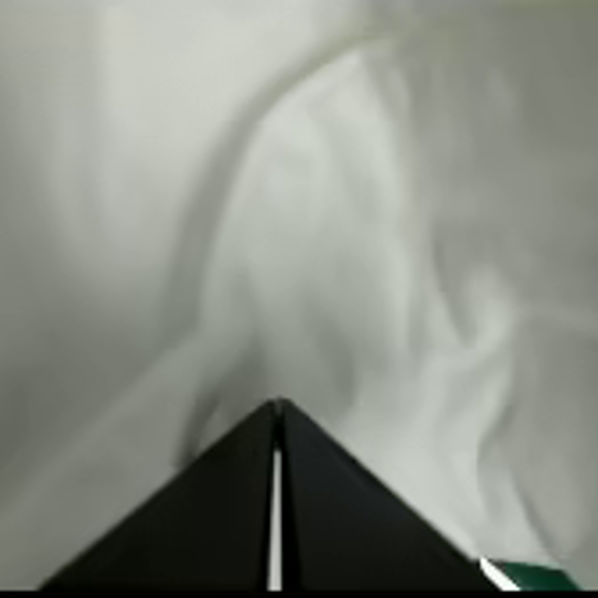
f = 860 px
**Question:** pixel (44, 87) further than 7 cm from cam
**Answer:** yes

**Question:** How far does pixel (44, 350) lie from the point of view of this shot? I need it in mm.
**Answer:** about 169 mm

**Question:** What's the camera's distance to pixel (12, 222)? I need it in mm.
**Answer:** about 163 mm

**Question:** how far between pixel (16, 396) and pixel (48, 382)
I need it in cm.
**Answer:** about 0.7 cm

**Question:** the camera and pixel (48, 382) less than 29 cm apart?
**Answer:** yes

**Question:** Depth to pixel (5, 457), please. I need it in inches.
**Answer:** about 6.6 in

